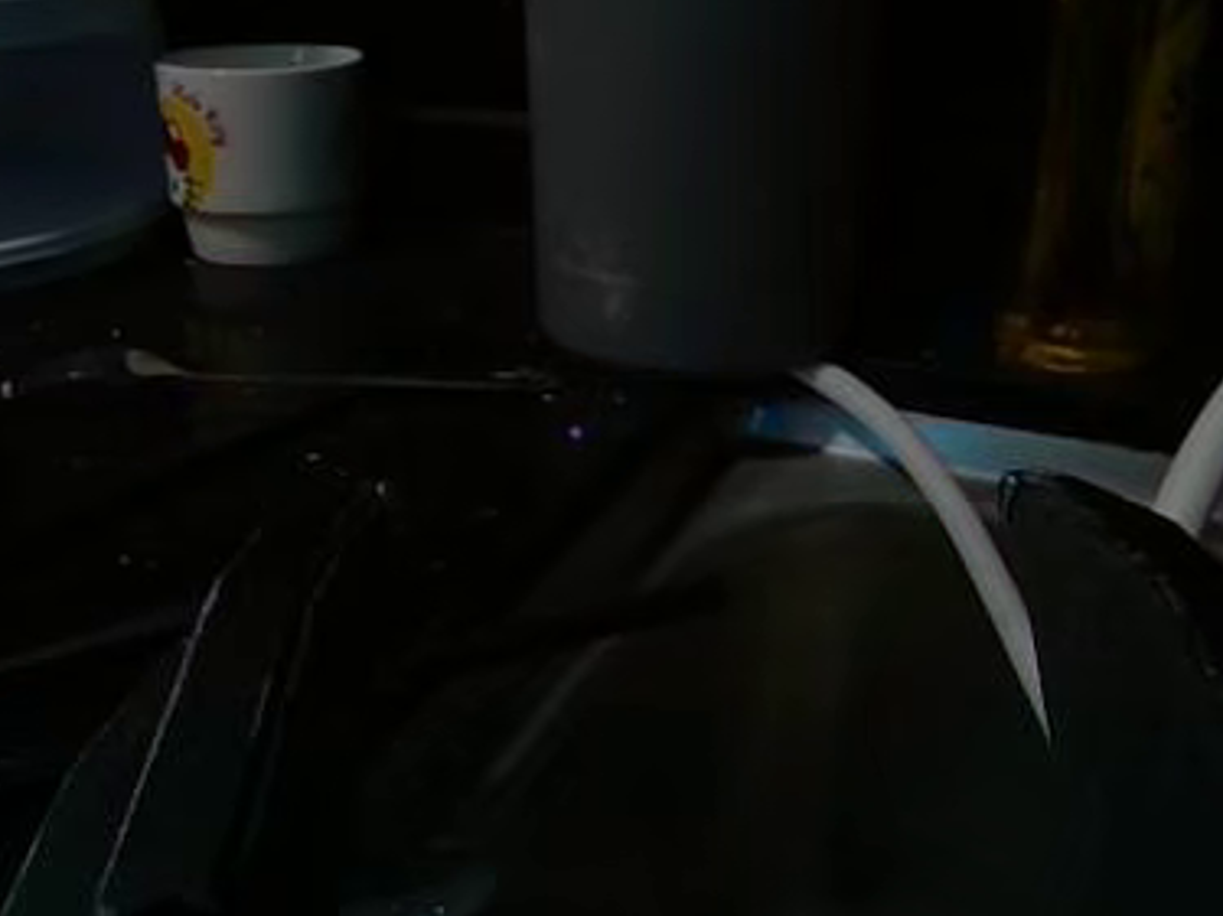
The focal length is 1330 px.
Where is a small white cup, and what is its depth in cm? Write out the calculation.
Location: (262, 158)
Edges: (167, 154), (353, 154)
Apparent span = 353 − 167 = 186 px
Actual span ≈ 7.3 cm
Distance from the camera = focal length × actual span ÷ apparent span = 1330 × 7.3 ÷ 186 = 52.2 cm
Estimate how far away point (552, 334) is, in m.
0.457
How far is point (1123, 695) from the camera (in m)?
0.087
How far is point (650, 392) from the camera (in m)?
0.431
